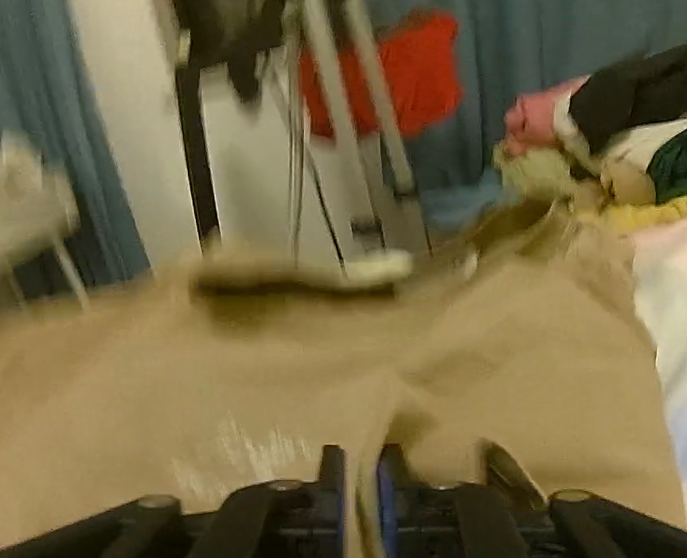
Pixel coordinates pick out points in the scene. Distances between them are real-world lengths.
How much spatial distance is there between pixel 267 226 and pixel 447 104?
80.1 cm

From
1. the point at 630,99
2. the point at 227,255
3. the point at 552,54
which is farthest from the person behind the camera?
the point at 552,54

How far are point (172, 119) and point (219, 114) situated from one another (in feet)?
0.59

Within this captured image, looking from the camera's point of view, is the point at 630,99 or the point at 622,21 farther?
the point at 622,21

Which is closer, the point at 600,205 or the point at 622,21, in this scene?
the point at 600,205

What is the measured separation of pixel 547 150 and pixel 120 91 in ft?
4.24

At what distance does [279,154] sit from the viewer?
160.9cm

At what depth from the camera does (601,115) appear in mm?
924

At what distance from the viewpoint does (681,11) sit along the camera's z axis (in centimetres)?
111.6

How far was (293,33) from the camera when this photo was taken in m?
0.96

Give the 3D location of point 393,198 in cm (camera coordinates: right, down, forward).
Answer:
(9.3, -15.1, 109.5)

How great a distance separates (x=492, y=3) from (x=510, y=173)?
1.473ft

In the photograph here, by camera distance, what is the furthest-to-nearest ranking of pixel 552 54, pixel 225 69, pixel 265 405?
pixel 225 69 → pixel 552 54 → pixel 265 405

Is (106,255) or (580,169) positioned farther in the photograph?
(106,255)

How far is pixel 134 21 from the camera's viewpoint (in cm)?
159.5

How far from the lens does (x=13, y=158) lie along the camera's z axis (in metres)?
1.57

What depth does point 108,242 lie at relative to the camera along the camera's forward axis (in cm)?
178.0

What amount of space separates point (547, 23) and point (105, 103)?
1.32 meters

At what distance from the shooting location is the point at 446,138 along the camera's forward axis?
1370mm

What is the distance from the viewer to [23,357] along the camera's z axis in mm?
379

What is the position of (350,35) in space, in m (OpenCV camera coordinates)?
(0.012, -0.462, 1.054)

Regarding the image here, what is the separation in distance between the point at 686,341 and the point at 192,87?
0.96 meters

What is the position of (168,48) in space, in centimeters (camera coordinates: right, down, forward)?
(-52.5, -70.1, 163.3)
